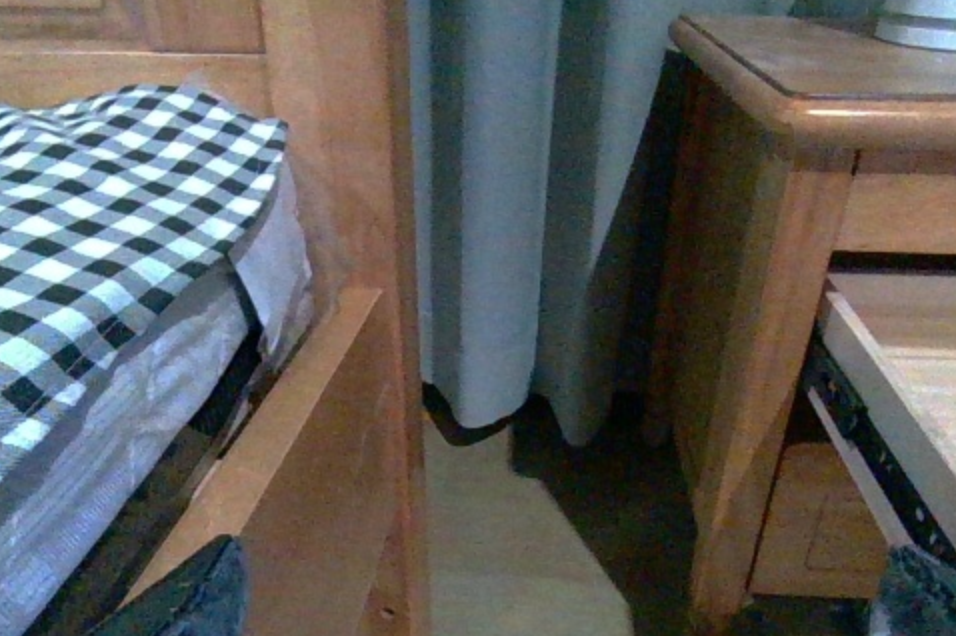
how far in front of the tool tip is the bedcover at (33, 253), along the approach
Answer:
6.2 in
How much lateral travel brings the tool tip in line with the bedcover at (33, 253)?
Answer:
left: 5.9 in
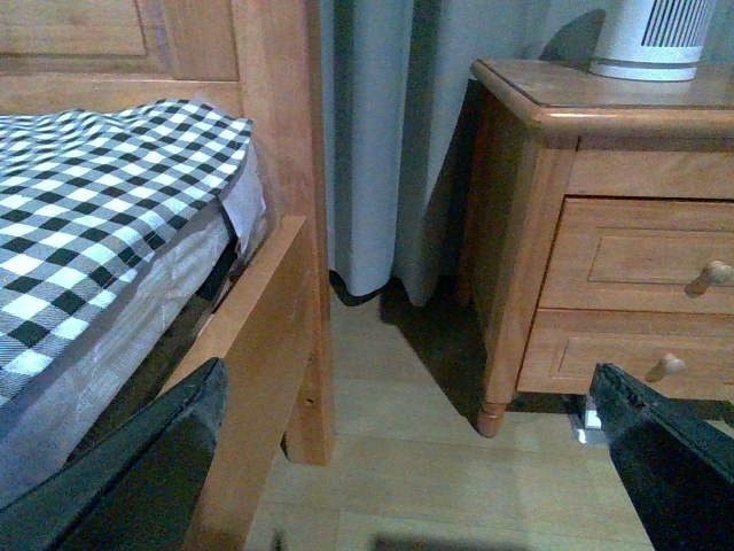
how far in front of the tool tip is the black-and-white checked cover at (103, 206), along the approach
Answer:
5.7 in
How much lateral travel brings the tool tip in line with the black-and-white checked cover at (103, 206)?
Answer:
left: 5.7 in
